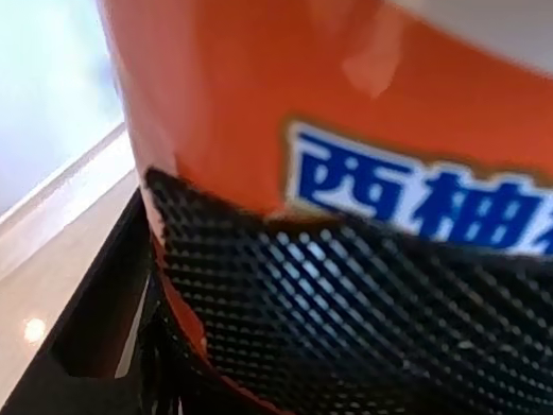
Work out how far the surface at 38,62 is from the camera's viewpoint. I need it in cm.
Approximately 49.1 centimetres.

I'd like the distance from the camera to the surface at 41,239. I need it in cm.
About 59.6 centimetres.

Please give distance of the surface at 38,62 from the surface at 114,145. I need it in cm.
Around 12.0 centimetres.

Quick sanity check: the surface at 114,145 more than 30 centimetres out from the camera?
Yep.

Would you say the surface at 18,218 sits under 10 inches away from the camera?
Nope.

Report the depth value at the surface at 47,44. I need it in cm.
That's 48.8 centimetres.

